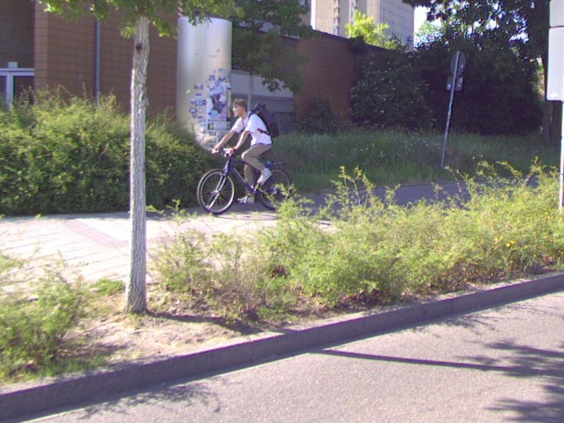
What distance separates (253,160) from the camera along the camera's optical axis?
419 inches

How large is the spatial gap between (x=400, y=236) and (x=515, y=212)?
68.9 inches

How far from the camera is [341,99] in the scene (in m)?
30.7

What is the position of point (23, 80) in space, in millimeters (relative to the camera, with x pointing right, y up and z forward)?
(-7284, 3614, 20129)

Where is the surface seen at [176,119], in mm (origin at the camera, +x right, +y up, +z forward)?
(-1805, 1553, 12136)

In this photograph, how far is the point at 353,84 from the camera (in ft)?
104

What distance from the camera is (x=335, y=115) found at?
2788 centimetres

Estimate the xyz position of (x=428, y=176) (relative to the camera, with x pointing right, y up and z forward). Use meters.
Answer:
(3.32, 0.74, 15.26)

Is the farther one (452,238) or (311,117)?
(311,117)

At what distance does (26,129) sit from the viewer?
10.6 m

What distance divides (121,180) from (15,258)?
138 inches

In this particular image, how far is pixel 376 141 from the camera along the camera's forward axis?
1706cm

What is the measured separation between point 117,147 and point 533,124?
93.5ft

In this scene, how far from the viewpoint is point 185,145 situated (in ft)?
37.4

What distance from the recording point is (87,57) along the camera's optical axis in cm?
1849

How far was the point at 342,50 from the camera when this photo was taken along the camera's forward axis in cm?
3045

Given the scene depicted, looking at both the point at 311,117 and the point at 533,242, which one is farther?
the point at 311,117

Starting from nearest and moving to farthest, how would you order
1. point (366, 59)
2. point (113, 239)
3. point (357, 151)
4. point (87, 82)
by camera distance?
point (113, 239) → point (357, 151) → point (87, 82) → point (366, 59)

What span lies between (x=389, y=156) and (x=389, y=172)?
1382 mm

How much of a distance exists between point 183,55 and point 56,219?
12.5 ft

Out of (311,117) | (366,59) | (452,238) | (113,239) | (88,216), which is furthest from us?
(366,59)

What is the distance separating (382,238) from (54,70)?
1318cm

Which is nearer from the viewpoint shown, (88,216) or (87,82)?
(88,216)
